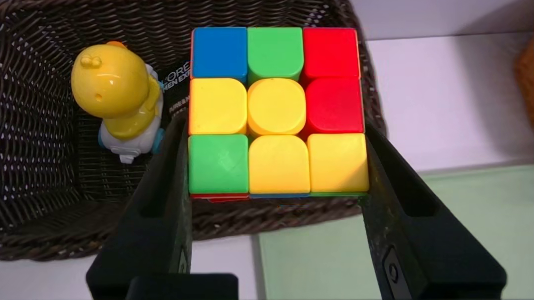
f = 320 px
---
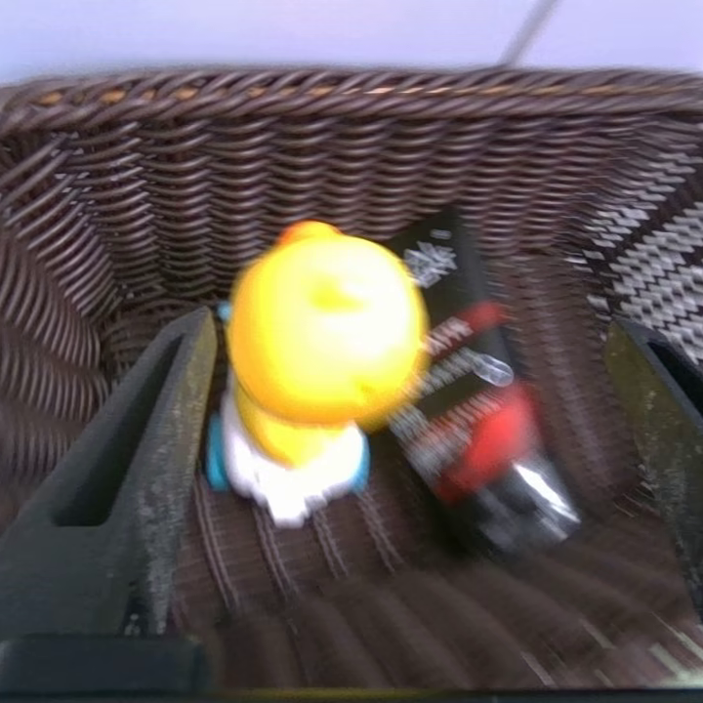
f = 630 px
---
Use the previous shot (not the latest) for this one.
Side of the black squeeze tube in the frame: left.
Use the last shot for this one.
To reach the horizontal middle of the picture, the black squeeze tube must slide left.
